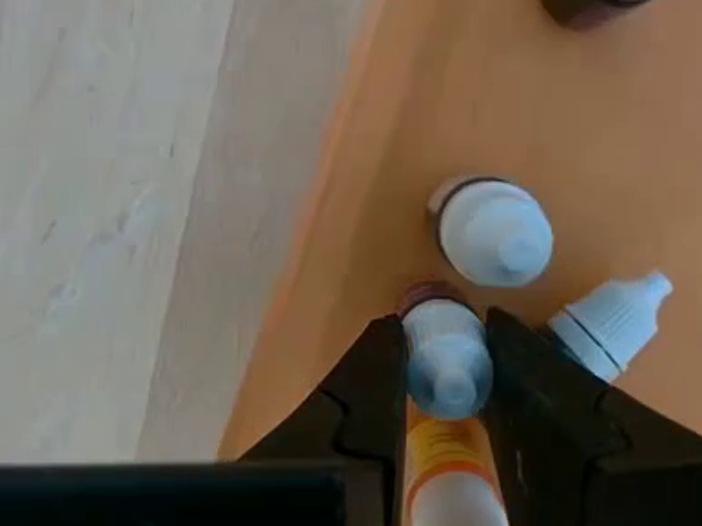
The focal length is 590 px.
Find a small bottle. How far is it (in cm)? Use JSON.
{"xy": [496, 238], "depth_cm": 9.8}
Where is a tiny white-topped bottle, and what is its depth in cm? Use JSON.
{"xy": [604, 325], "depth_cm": 11.7}
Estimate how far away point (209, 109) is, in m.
0.127
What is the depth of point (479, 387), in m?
0.091
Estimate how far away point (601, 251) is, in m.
0.133
